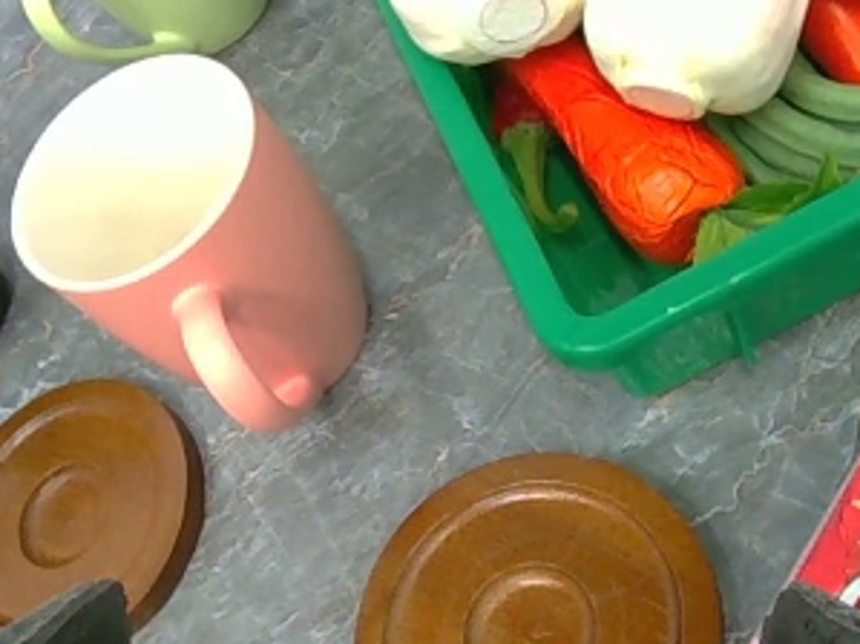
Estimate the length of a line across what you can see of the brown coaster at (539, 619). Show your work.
Actual size ~ 10.8 cm
Edges: (358, 638), (720, 638)
Size in the image = 720 - 358 = 362 px
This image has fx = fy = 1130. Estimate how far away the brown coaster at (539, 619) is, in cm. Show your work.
Depth = focal length * actual size / size in the image = 1130 * 10.8 / 362 = 33.7 cm
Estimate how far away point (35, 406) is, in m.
0.433
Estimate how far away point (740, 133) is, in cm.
34.2
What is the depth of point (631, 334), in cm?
28.9
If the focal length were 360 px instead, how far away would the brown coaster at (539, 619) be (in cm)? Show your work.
Depth = focal length * actual size / size in the image = 360 * 10.8 / 362 = 10.7 cm
